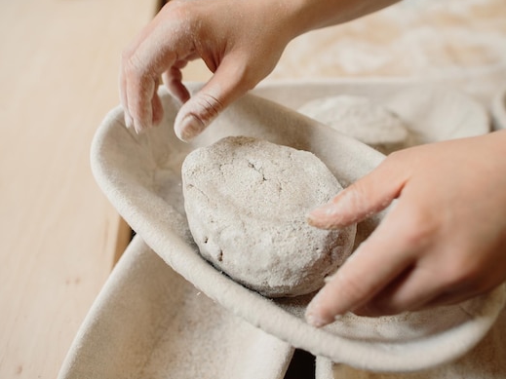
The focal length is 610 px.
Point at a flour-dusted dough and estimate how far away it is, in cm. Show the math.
Location: (262, 214)
Endpoints: (194, 150), (327, 275)
Apparent span = sqrt((327 - 194)**2 + (275 - 150)**2) = 183 px
Physical span ~ 13.5 cm
Depth = focal length * physical span / apparent span = 610 * 13.5 / 183 = 45.0 cm
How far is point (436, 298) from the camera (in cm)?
38.2
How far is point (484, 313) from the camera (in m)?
0.397
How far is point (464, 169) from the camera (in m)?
0.387
